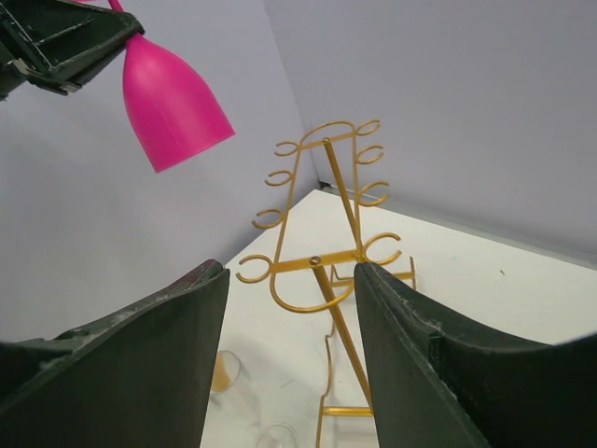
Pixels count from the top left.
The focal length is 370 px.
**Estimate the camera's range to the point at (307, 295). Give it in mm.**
About 733 millimetres from the camera.

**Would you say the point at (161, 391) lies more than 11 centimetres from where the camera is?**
No.

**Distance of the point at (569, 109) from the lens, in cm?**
It's roughly 51.2 centimetres from the lens.

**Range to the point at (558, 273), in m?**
0.609 metres from the camera.

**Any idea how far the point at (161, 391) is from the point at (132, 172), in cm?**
The distance is about 69.7 centimetres.

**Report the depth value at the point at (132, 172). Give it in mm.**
Looks like 701 millimetres.

